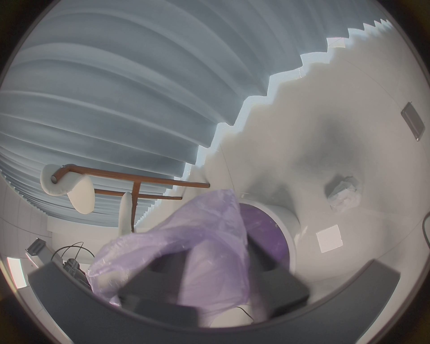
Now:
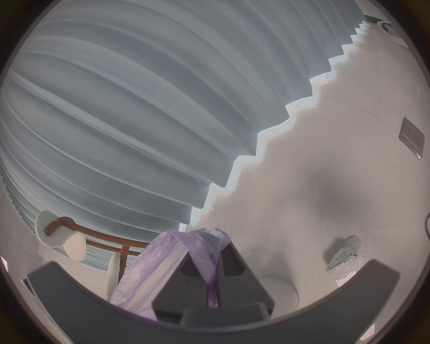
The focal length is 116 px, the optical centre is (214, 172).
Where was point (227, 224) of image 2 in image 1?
[234, 160]
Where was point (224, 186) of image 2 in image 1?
[232, 124]
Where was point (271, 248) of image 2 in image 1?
[276, 180]
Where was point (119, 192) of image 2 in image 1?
[126, 133]
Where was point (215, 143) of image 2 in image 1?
[227, 79]
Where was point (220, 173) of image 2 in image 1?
[230, 111]
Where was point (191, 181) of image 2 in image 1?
[200, 119]
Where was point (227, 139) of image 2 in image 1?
[241, 76]
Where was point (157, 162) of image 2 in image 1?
[166, 97]
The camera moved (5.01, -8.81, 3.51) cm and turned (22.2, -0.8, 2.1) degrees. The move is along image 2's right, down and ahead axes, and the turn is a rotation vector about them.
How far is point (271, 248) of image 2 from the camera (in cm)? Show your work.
Match in image 1: (276, 180)
Lens distortion: too large to triangulate
Depth ≈ 32.9 cm
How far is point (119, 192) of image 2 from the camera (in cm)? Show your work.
Match in image 1: (126, 133)
Lens distortion: too large to triangulate
Depth ≈ 50.2 cm
